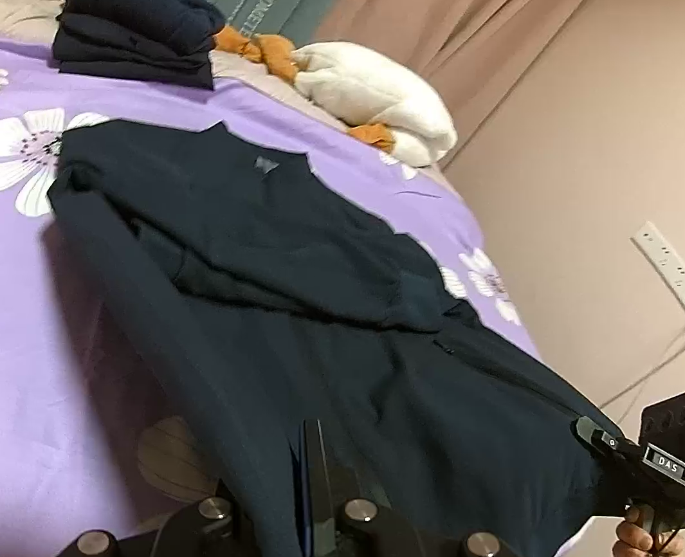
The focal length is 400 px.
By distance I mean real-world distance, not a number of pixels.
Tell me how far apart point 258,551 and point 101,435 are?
0.180 metres

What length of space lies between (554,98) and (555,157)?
0.305 meters

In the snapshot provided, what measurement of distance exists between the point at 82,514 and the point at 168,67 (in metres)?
0.678

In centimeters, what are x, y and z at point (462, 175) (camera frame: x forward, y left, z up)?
(170.4, -54.8, 47.5)

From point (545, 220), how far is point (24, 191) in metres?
1.470

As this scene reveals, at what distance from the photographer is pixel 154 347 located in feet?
0.406

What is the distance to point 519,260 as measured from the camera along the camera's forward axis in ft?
4.467

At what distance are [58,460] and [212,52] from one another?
92.6 centimetres

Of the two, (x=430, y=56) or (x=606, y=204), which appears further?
(x=430, y=56)

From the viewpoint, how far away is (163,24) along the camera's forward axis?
0.536 m

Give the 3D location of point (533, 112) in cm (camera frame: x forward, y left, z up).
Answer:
(145.7, -82.9, 73.1)

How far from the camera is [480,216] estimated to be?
1.568 meters

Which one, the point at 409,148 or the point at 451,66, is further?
the point at 451,66

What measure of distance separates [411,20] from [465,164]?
2.270 feet

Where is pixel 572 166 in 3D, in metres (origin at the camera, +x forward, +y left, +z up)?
(1.264, -0.865, 0.440)

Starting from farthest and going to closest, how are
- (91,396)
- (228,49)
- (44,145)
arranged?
(228,49)
(44,145)
(91,396)

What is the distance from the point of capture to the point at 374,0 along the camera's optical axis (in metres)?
1.216

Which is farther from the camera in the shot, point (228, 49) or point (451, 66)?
point (451, 66)

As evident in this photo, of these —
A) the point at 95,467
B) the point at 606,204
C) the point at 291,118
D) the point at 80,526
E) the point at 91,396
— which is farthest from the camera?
the point at 606,204

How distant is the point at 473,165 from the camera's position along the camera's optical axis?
167.0 cm

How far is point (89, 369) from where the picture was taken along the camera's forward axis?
0.705 ft

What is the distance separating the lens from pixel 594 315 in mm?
1066

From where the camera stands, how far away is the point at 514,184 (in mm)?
1465
